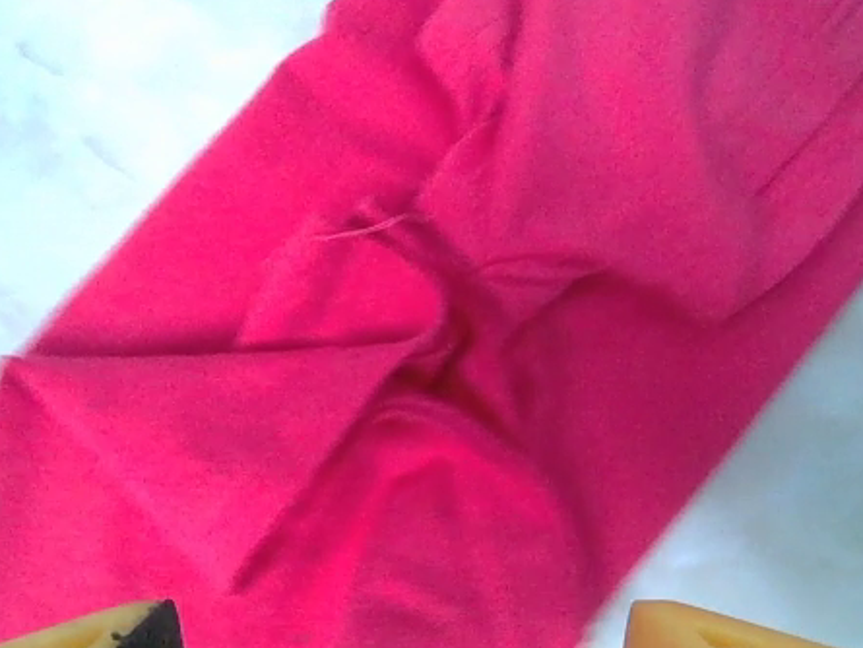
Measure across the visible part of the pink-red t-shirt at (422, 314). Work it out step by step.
Physical size ≈ 17.0 cm
Edges: (224, 132), (661, 534)
Apparent size = √((661 − 224)² + (534 − 132)²) = 594 px
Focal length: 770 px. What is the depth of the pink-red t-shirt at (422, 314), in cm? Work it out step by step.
Distance = focal length × physical size ÷ apparent size = 770 × 17.0 ÷ 594 = 22.0 cm
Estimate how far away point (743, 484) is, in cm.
21.9
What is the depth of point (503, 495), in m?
0.196
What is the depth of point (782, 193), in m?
0.221
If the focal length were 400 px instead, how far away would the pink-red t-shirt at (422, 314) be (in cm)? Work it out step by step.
Distance = focal length × physical size ÷ apparent size = 400 × 17.0 ÷ 594 = 11.4 cm
